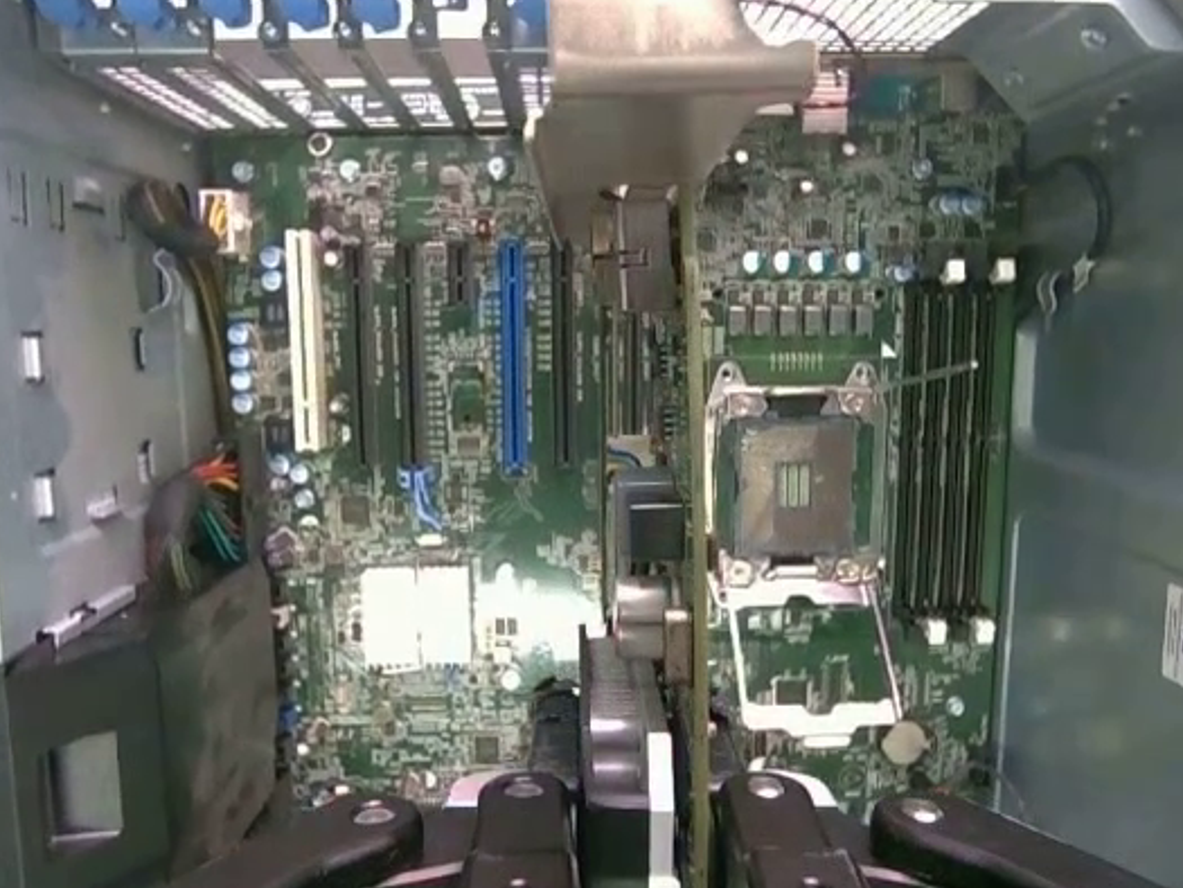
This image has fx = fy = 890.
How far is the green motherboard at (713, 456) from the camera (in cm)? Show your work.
Physical size ≈ 30.5 cm
Edge pixels: (268, 497), (1002, 431)
Apparent size = √((1002 − 268)² + (497 − 431)²) = 737 px
Depth = focal length × physical size ÷ apparent size = 890 × 30.5 ÷ 737 = 36.8 cm
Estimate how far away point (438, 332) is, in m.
0.359
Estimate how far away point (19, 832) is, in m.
0.227
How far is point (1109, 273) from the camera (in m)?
0.301
